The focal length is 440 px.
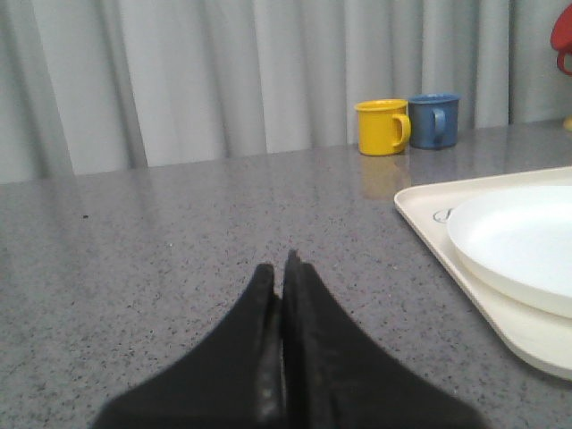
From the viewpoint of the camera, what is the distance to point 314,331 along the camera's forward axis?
78 mm

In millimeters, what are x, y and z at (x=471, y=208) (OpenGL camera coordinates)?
(156, -12, -372)

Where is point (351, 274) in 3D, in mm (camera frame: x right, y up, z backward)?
(48, -59, -324)

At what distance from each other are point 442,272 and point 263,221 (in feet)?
0.62

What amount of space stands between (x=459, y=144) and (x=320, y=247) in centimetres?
36.7

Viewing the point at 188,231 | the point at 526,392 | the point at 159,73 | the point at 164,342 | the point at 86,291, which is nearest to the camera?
the point at 526,392

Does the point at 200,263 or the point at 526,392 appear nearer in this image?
the point at 526,392

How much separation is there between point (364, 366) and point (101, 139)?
708 mm

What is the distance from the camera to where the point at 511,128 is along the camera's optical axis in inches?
27.27

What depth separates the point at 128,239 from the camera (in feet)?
1.44

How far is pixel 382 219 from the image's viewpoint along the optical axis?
0.41 meters

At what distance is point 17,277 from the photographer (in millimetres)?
387

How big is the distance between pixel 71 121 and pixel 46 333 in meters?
0.47

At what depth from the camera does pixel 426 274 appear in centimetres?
31.3

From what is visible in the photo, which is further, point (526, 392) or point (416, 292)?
point (416, 292)

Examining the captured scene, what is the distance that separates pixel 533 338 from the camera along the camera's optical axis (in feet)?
0.78

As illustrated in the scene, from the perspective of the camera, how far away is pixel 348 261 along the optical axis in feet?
1.13

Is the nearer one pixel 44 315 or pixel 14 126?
pixel 44 315

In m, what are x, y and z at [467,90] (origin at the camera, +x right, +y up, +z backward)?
(0.292, 0.168, -0.712)

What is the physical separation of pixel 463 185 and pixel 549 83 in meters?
0.39

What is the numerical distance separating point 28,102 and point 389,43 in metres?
0.57

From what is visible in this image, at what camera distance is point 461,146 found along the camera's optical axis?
2.063 feet

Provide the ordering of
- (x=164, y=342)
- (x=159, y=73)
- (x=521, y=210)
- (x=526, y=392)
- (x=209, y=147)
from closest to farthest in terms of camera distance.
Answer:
(x=526, y=392) → (x=164, y=342) → (x=521, y=210) → (x=159, y=73) → (x=209, y=147)
